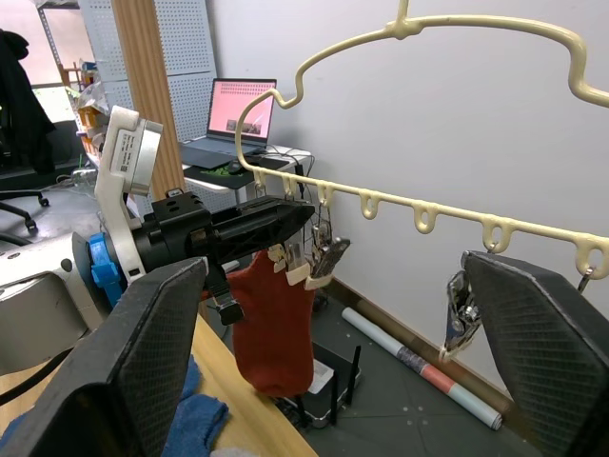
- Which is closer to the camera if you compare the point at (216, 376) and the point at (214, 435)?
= point at (214, 435)
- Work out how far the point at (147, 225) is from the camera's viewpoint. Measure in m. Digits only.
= 0.208
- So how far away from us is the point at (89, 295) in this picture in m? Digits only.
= 0.187
